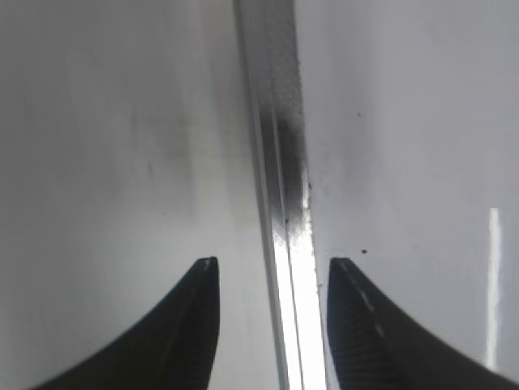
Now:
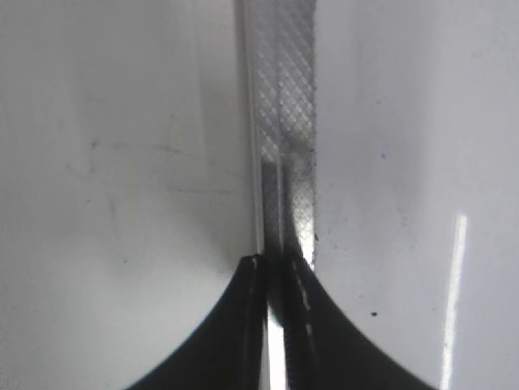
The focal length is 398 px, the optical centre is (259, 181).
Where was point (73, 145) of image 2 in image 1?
[126, 137]
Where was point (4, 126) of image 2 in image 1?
[75, 124]
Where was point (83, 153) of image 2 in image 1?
[134, 143]
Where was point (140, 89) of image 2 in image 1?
[176, 91]
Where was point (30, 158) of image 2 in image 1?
[94, 148]
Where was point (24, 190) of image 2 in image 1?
[90, 173]
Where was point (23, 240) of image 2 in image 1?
[89, 214]
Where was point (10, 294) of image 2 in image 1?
[78, 257]
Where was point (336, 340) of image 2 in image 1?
on the gripper
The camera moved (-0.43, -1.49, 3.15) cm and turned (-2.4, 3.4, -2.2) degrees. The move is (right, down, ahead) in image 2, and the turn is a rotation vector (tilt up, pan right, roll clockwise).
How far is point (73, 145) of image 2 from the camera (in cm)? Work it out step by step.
Same point in image 1: (126, 137)
Lens distortion: small
With the camera's turn undone = (126, 137) rotated by (2.4, -3.4, 2.2) degrees = (100, 113)
Shift in y = 113 - 145 = -32 px
Pixels from centre = 113 - 181 = -68 px
Depth = (focal length * move down - pixels from centre * move ahead) / shift = (398 * (-1.49) - (-68) * 3.15) / (-32) = (-593.02 - (-214.2)) / (-32) = -378.82 / (-32) = 11.8 cm
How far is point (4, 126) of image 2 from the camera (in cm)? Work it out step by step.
Same point in image 1: (75, 124)
Lens distortion: small
With the camera's turn undone = (75, 124) rotated by (2.4, -3.4, 2.2) degrees = (47, 97)
Shift in x = 47 - 4 = 43 px
Pixels from centre = 47 - 259 = -212 px
Depth = (focal length * move right - pixels from centre * move ahead) / shift = (398 * (-0.43) - (-212) * 3.15) / 43 = (-171.14 - (-667.8)) / 43 = 496.66 / 43 = 11.6 cm
